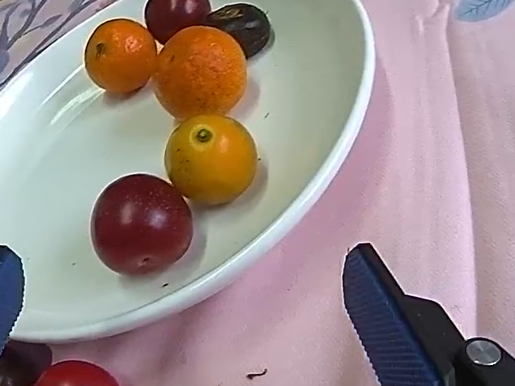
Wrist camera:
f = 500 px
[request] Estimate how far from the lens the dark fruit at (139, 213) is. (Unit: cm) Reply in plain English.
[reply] The camera sees the dark fruit at (139, 213) at a depth of 17.8 centimetres.
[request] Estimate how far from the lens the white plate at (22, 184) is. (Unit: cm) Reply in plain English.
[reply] The camera sees the white plate at (22, 184) at a depth of 29.2 centimetres.
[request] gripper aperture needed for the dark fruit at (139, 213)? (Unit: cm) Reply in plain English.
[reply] Width-wise, the dark fruit at (139, 213) comes in at 3.8 centimetres.
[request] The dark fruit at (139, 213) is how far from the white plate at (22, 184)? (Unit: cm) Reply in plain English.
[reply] The actual distance between the white plate at (22, 184) and the dark fruit at (139, 213) is close to 14.1 centimetres.
